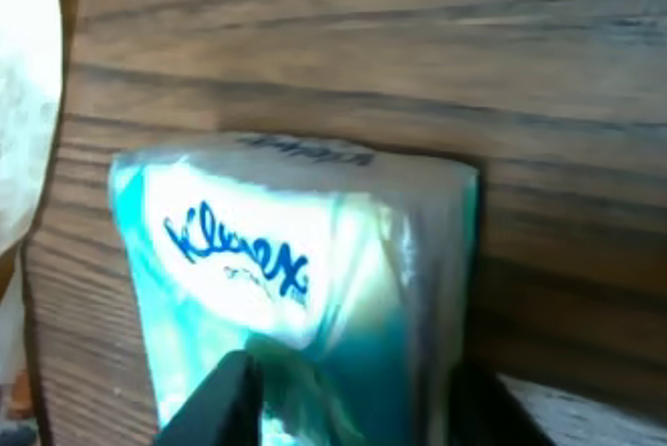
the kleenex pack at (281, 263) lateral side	left
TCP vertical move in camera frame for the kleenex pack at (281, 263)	up
